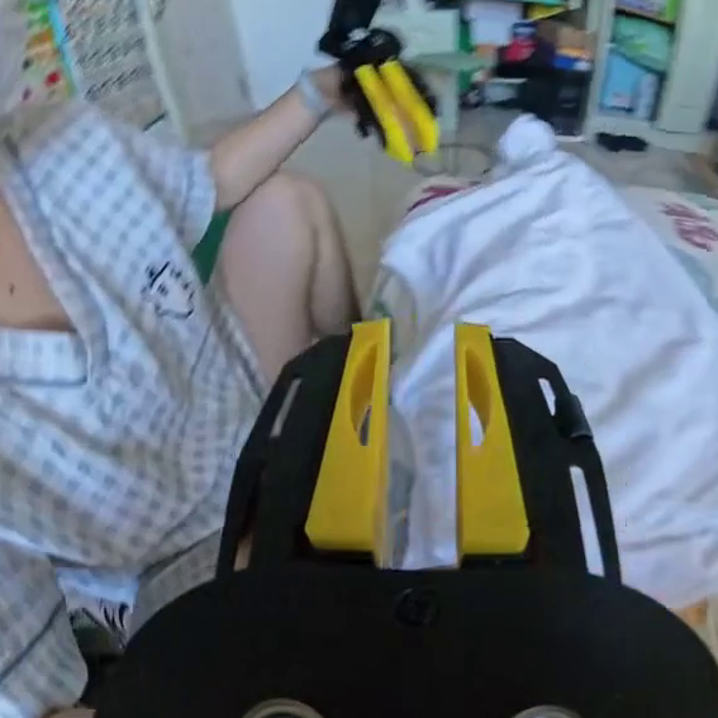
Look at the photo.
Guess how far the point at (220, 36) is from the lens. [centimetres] The camera is 182.3 centimetres from the point at (220, 36).
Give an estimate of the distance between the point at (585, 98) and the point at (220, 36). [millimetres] 2538 millimetres
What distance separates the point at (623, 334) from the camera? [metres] Close to 0.288 metres.
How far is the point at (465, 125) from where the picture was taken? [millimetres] The camera is 1907 millimetres from the point at (465, 125).
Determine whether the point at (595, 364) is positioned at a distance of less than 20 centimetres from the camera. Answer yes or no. no
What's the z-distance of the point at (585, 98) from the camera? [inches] It's roughly 57.6 inches from the lens.
